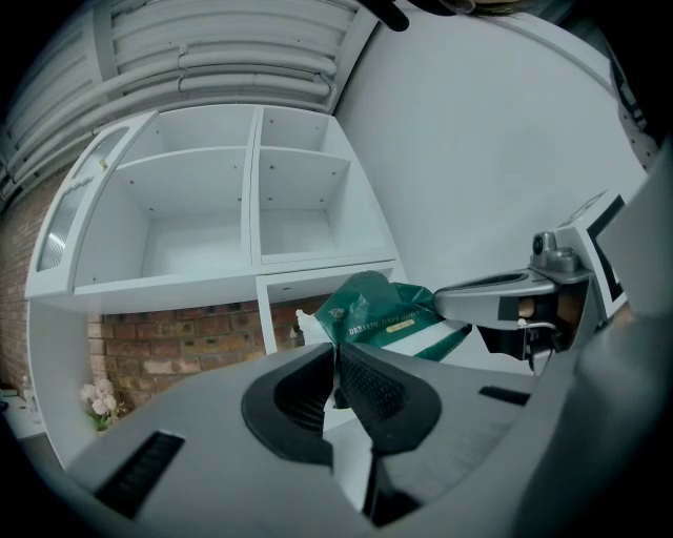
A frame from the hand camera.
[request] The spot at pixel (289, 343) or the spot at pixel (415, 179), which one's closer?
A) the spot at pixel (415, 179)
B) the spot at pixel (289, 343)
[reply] B)
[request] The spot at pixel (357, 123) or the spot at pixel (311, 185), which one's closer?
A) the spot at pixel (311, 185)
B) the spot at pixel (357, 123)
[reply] A)
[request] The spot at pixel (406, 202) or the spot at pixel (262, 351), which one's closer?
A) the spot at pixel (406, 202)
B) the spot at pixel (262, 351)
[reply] B)
